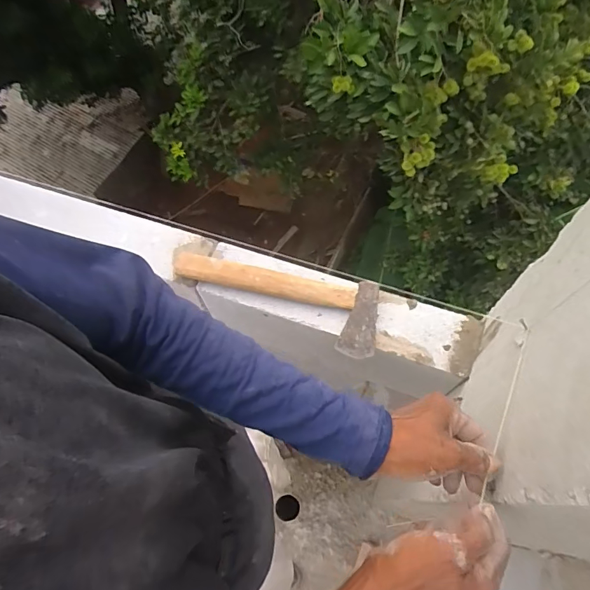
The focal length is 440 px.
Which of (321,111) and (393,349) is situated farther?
(321,111)

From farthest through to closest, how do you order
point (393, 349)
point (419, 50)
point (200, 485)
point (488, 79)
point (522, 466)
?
point (488, 79), point (419, 50), point (393, 349), point (200, 485), point (522, 466)

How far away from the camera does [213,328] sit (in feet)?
1.305

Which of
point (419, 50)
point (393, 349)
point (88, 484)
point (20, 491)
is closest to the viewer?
point (20, 491)

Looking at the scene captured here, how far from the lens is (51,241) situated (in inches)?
13.01

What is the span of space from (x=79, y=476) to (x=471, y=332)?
0.593m

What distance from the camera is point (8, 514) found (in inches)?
7.44

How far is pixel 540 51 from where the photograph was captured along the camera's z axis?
209.6 cm

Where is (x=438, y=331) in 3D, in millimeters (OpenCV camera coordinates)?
(223, 57, 684)

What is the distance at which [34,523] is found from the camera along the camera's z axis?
0.656 ft

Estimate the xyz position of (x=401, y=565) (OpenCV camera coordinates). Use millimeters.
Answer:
(81, 205, 334)

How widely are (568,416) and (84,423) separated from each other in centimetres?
31.9

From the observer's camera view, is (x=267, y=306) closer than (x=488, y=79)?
Yes

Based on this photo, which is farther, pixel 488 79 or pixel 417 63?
pixel 488 79

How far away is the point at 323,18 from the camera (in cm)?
201.1

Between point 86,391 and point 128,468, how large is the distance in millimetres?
55

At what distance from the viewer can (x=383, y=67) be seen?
189.8 cm

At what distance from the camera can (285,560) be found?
4.335ft

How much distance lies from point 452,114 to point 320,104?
2.351ft

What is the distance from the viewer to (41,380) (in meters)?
0.236

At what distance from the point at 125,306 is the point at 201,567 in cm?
23.1

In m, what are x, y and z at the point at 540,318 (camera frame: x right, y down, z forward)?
(0.245, 0.023, 0.440)

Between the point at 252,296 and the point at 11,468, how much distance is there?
52.7cm
